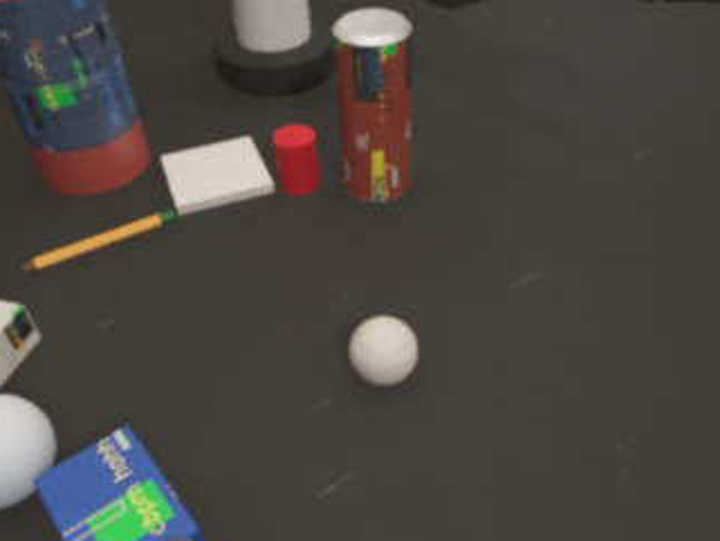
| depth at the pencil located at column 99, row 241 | 512 mm. |
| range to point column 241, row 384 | 415 mm. |
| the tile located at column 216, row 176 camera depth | 566 mm. |
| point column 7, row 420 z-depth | 339 mm. |
